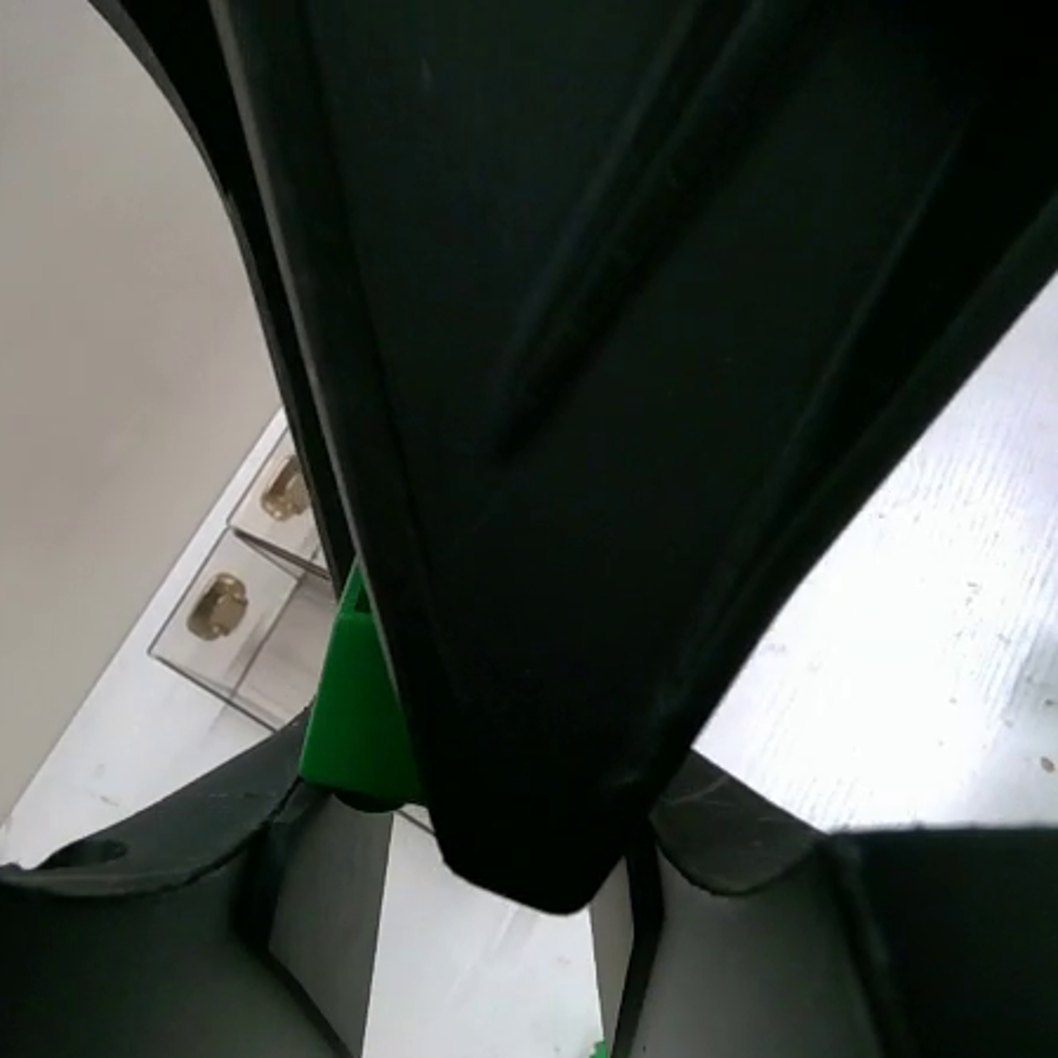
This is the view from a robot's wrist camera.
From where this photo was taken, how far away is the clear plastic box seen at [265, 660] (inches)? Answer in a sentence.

Relative to the camera, the clear plastic box seen at [265, 660] sits at a depth of 20.8 in.

